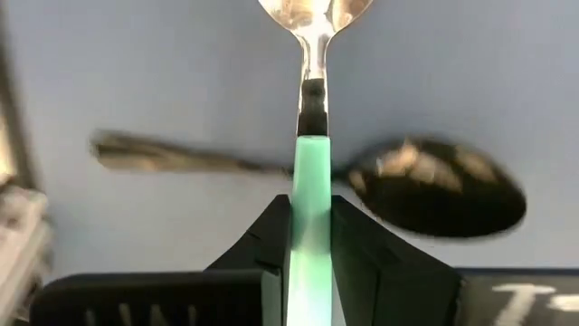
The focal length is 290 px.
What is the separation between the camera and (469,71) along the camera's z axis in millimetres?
94

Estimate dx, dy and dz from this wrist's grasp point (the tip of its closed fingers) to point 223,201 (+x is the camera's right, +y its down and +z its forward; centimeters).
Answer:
(-3.9, -0.2, 1.8)

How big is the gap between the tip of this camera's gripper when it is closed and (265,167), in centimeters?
2.8

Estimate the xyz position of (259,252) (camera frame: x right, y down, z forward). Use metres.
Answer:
(-0.007, 0.019, 0.065)

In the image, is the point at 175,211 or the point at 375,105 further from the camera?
the point at 175,211

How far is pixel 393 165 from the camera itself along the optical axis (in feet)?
0.343

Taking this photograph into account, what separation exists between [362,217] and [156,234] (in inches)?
4.01

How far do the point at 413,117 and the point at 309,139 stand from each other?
0.041m

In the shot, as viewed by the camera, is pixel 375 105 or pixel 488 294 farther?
pixel 375 105

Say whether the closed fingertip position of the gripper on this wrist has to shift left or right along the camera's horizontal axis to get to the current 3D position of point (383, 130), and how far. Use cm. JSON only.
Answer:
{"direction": "right", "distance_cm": 2.3}

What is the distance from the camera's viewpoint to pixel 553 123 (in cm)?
9.4

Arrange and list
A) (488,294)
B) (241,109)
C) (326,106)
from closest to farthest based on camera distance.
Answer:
(488,294) < (326,106) < (241,109)

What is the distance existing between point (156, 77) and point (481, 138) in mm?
121

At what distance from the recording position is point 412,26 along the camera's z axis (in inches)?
3.65

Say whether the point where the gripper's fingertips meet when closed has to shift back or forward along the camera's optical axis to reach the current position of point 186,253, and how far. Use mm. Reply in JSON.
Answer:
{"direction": "forward", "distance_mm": 30}

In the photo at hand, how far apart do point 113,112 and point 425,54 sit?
12.2 centimetres

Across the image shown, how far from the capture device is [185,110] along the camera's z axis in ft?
0.382

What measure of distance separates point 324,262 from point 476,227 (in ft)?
0.194

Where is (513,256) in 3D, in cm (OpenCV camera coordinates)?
(8.6, 3.5, 11.1)

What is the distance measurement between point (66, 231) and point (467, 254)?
18.8cm

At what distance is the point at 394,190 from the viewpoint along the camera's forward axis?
0.349 feet

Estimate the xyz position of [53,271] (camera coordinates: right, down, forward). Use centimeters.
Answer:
(-13.2, 6.0, 16.3)

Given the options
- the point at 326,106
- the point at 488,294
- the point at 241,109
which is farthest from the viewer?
the point at 241,109

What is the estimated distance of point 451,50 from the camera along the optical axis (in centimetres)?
9.3

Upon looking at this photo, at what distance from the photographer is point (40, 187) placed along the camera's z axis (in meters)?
0.145

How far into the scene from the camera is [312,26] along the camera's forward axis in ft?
0.277

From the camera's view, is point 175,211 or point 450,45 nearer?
point 450,45
